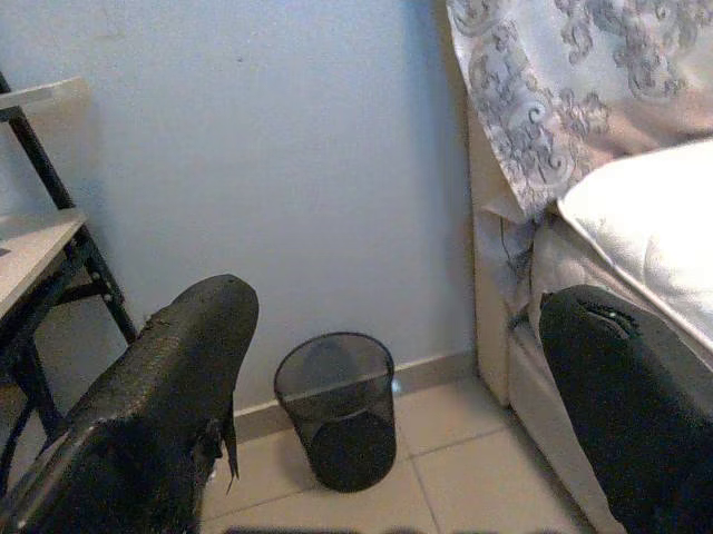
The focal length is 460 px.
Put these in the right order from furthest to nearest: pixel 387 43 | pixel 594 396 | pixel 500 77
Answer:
pixel 387 43, pixel 500 77, pixel 594 396

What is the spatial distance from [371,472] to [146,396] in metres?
0.957

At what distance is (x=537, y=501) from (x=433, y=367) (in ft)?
1.161

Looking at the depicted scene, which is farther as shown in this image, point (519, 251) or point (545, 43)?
point (519, 251)

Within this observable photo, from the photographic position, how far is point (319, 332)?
1.011 meters

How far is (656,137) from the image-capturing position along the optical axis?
2.521ft

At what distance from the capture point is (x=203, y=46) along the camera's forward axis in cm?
74.6

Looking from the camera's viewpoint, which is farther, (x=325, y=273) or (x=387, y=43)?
(x=325, y=273)

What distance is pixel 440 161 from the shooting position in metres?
0.894

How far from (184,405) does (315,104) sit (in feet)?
2.662

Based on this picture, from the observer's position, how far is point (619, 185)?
685 mm

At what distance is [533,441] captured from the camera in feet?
3.092

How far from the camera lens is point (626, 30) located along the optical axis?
699 mm

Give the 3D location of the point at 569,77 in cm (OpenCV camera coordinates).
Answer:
(33.1, -30.1, 71.4)

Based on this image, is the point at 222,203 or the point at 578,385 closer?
the point at 578,385

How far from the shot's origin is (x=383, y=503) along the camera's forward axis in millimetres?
901

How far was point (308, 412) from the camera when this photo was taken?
106.5cm

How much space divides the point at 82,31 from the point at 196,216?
1.107ft

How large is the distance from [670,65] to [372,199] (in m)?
0.541

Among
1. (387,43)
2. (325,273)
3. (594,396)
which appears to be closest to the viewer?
(594,396)

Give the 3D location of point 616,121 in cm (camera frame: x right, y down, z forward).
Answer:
(42.7, -24.3, 75.3)

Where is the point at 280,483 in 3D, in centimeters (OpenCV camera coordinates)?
(-17.3, 46.8, 98.2)

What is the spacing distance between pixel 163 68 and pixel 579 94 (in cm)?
68.2
